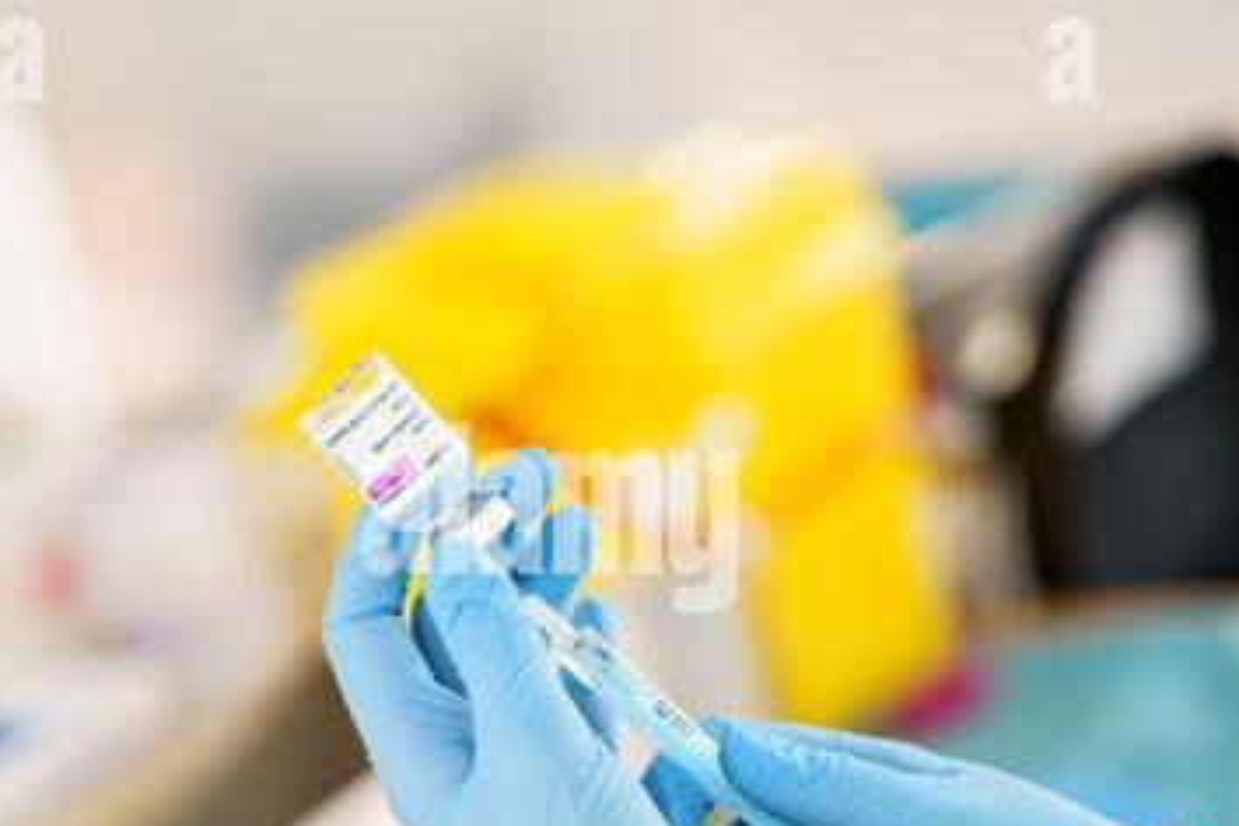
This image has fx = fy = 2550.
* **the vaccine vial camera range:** 0.563 m
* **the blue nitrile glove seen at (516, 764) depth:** 0.570 m
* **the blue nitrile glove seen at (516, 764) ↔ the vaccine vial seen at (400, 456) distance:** 0.073 m
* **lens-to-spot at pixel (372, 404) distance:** 0.565 m
